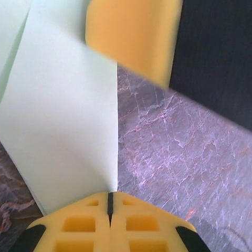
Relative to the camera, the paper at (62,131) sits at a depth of 74 millimetres.
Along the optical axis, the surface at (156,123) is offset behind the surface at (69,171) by 36 millimetres.
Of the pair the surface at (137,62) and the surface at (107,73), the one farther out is the surface at (107,73).
